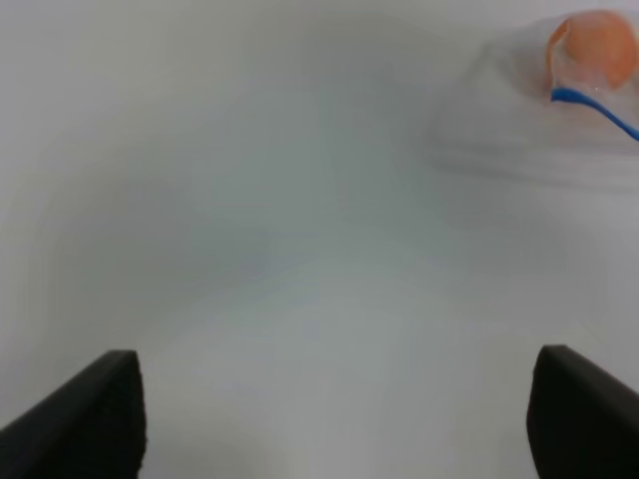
1. How far off is the surface at (487, 194) from the surface at (131, 270)?
28cm.
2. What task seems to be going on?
Possibly reaching for an item to pick up
3. How far from the camera would you say the surface at (214, 278) is?
44cm.
4. how far the surface at (15, 118) from the spot located at (519, 70)
41cm.
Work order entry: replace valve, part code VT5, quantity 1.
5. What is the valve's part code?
VT5
6. How far from the camera would you say the surface at (487, 194) is?
48cm.
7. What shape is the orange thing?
It looks roughly round.
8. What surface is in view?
A plain, pale grey surface
